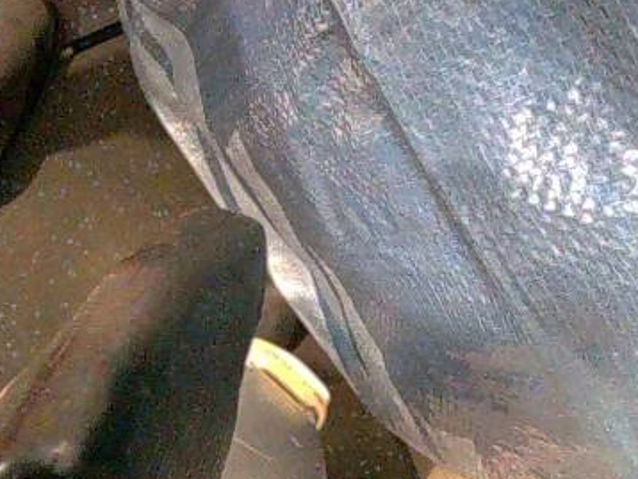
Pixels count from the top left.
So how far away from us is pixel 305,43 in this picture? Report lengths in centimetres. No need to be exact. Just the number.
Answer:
17
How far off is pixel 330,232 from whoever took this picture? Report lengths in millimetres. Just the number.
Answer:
210
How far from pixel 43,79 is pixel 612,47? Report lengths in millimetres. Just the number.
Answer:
628
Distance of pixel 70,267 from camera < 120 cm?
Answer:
yes
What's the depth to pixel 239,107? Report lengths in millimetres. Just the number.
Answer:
227
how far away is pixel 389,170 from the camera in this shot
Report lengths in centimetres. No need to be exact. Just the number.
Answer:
16
